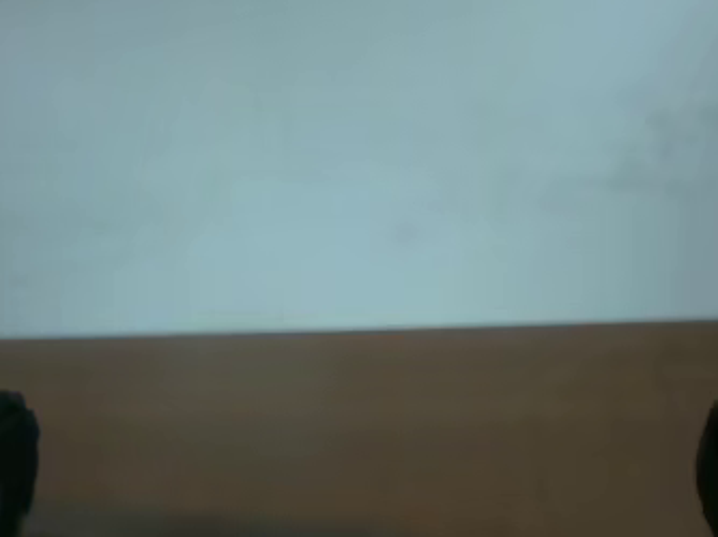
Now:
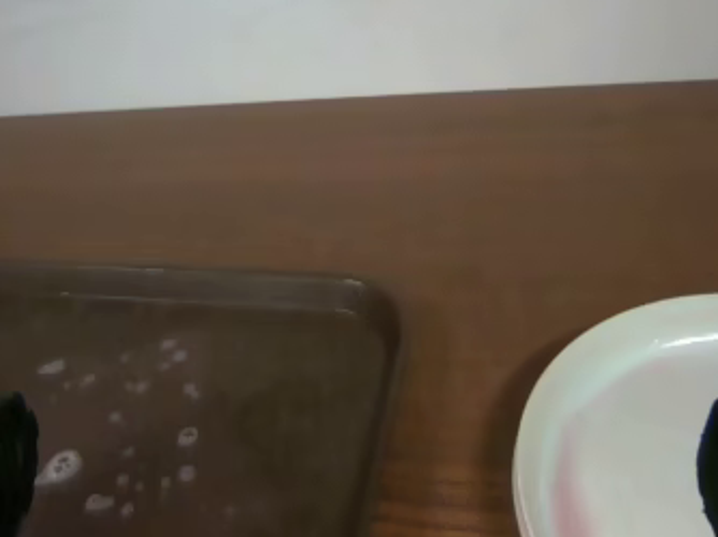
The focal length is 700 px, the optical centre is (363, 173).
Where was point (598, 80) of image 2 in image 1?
[616, 315]
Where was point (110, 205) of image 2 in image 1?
[159, 430]
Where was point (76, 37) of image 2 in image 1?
[135, 259]
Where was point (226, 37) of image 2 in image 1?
[272, 265]
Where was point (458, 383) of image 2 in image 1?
out of view
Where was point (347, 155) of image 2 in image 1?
[381, 387]
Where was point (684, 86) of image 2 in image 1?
[698, 325]
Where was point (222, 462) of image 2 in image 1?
out of view
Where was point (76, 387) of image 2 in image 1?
out of view
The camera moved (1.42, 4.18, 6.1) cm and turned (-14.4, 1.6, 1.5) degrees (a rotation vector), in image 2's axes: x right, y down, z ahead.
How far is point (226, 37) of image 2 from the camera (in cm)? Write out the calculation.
In image 1: (272, 265)
Lens distortion: small
With the camera's turn undone = (272, 265) rotated by (14.4, -1.6, -1.5) degrees = (252, 91)
Disparity in y = 91 - 37 = 54 px
Pixels from centre = 91 - 173 = -82 px
Depth = (focal length * move down - pixels from centre * move ahead) / disparity = (700 * 4.18 - (-82) * 6.1) / 54 = (2926 - (-500.2)) / 54 = 3426.2 / 54 = 63.4 cm
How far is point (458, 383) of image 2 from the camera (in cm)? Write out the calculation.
In image 1: out of view, so can't triangulate
Depth by eye: about 32.7 cm
